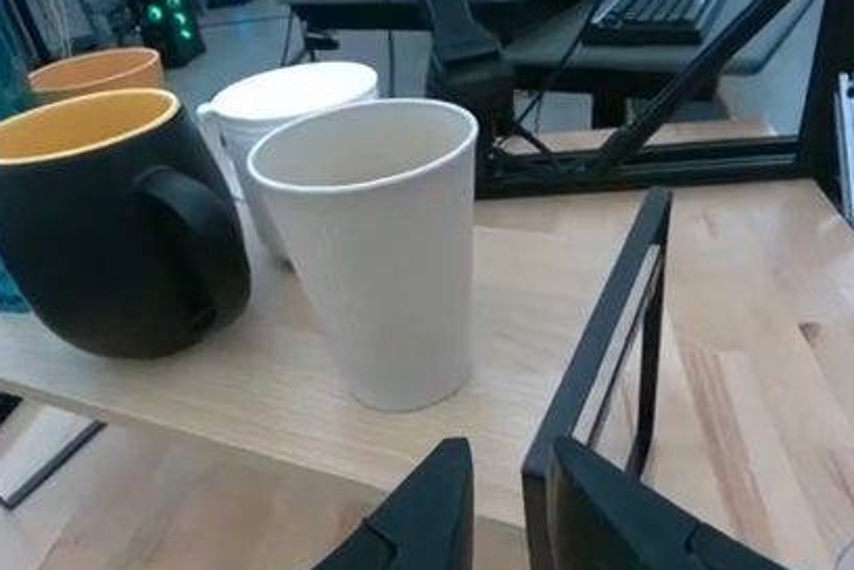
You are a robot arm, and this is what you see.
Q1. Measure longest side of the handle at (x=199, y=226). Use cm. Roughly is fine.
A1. 6 cm

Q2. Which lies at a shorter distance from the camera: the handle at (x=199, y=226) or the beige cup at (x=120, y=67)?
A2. the handle

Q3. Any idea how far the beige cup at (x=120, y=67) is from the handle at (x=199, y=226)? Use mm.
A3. 216 mm

